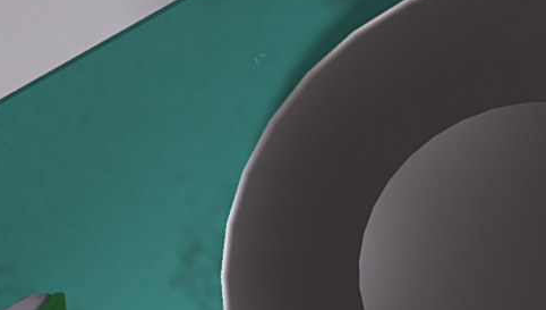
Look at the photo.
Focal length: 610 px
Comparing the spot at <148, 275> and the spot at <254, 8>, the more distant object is the spot at <148, 275>.
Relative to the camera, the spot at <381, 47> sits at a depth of 19.6 cm.
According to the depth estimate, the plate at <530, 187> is 22.0 cm from the camera.
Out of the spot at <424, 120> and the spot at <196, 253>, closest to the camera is the spot at <424, 120>.
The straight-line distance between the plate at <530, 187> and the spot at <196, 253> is 13.0 cm.
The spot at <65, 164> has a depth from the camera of 24.3 cm.
